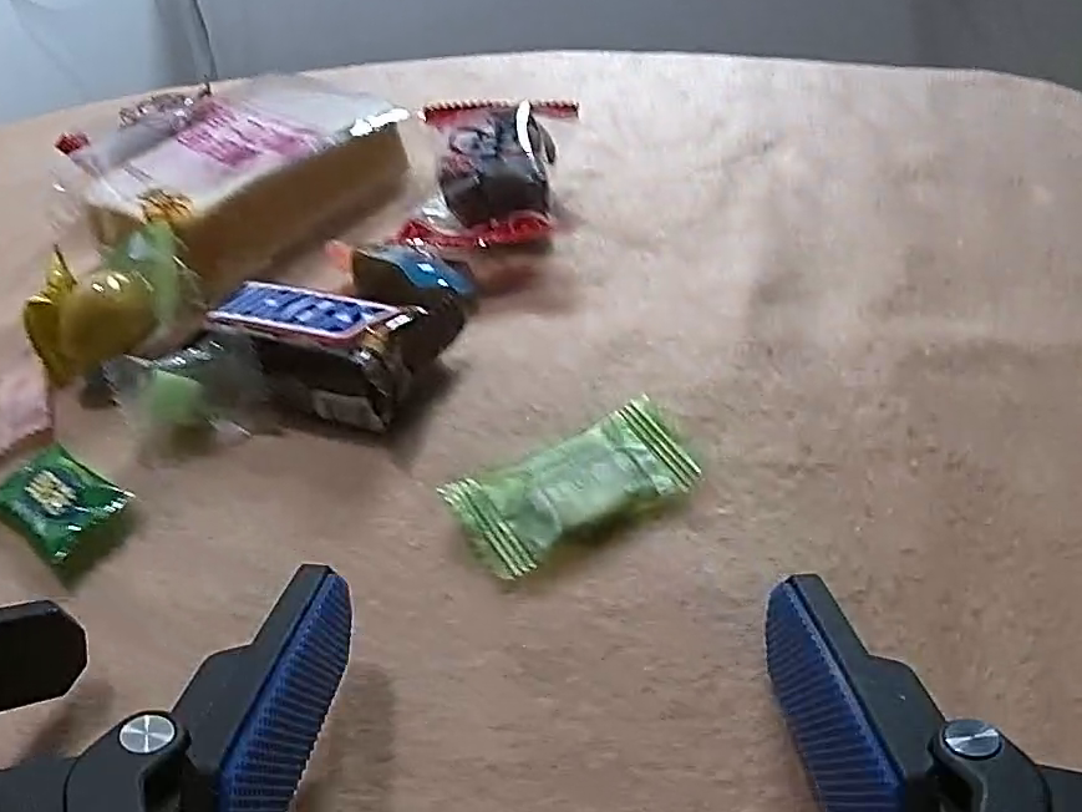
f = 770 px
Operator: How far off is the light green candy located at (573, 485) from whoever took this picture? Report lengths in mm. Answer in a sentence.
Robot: The light green candy located at (573, 485) appears at a camera distance of 148mm.
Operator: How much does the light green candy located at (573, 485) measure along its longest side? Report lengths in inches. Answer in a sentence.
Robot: At its longest, the light green candy located at (573, 485) measures roughly 1.9in.
